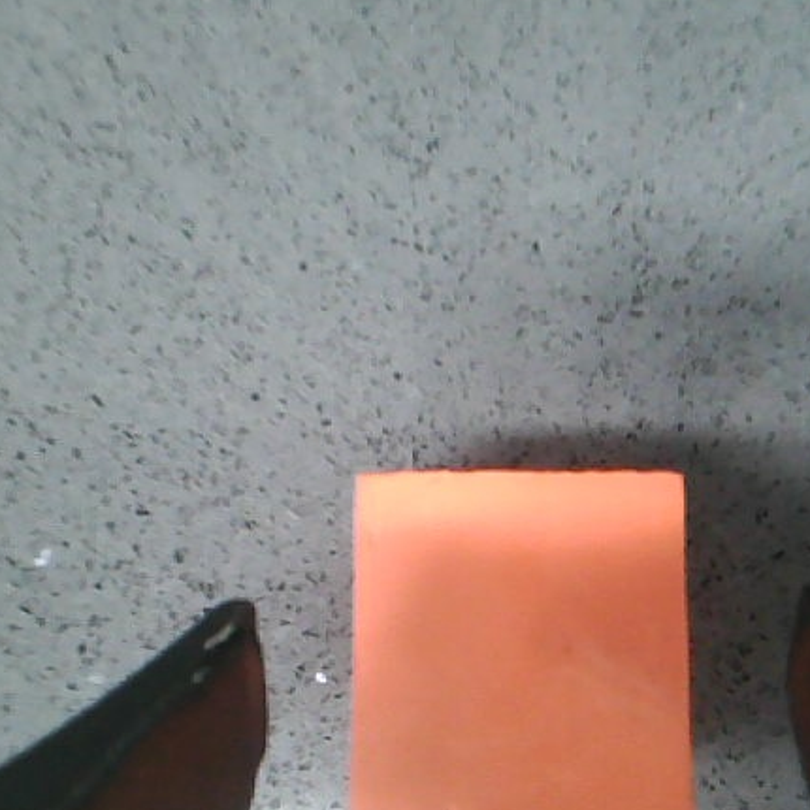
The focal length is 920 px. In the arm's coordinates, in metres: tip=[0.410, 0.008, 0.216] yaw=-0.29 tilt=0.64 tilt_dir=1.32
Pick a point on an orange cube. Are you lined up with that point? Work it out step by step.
Orange cube: at (524, 656)
Going straight down, the gripper lands at: (550, 666)
Error right in the picture ≈ -0.004 m
Error up in the picture ≈ 0.002 m
Picture right, in the arm's axes = (cos(yaw), sin(yaw)) = (cos(-0.29), sin(-0.29)) = (0.958, -0.286)
Picture up, in the arm's axes = (-sin(yaw), cos(yaw)) = (0.286, 0.958)
Move = error right × picture right + error up × picture up = -0.004 × (0.958, -0.286) + 0.002 × (0.286, 0.958) = (-0.003, 0.003) m
New position = tip + move = (0.410, 0.008) + (-0.003, 0.003) = (0.407, 0.011) m
Length of the move = √((-0.003)² + 0.003²) = 0.004 m
Lined up (within 0.02 m)? 0.004 < 0.02, so yes
